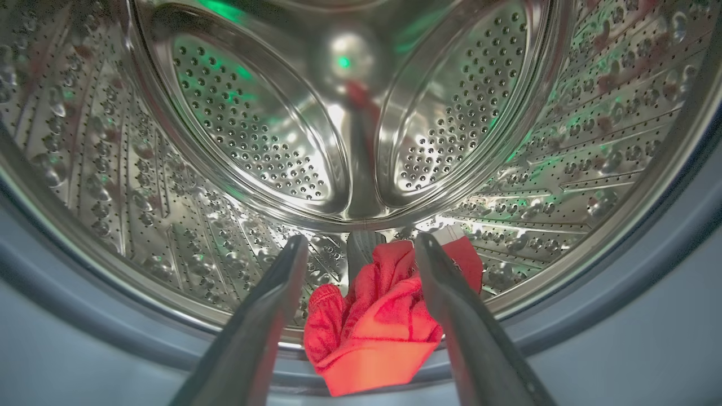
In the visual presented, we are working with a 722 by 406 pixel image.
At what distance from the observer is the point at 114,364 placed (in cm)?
13.9

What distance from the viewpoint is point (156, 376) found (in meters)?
0.147

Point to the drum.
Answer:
[113,170]

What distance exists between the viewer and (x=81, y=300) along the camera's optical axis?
14.5cm

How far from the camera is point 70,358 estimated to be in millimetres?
126

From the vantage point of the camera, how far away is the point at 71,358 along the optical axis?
12.7cm

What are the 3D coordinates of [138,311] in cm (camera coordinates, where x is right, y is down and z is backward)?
(-13.9, 5.8, -16.5)

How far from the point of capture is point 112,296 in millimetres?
159

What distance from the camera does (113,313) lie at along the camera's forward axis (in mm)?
154

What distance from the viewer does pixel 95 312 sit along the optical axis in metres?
0.147
